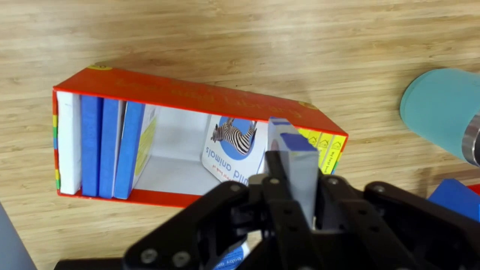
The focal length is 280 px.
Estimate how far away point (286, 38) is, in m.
0.31
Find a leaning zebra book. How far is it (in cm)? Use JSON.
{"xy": [234, 149], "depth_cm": 31.1}
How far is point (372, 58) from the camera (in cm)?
33.7
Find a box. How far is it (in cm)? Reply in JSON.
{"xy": [195, 98], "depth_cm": 26.2}
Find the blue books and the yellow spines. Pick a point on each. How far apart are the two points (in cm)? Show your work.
Blue books: pixel (92, 149), depth: about 24.5 cm
Yellow spines: pixel (334, 150), depth: about 27.3 cm
Difference across the image: about 22.5 cm
Depth difference = 27.3 - 24.5 = 2.8 cm
Straight-line distance = sqrt(difference across the image^2 + depth difference^2) = sqrt(22.5^2 + 2.8^2) = 22.7 cm
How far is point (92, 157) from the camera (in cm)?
24.8
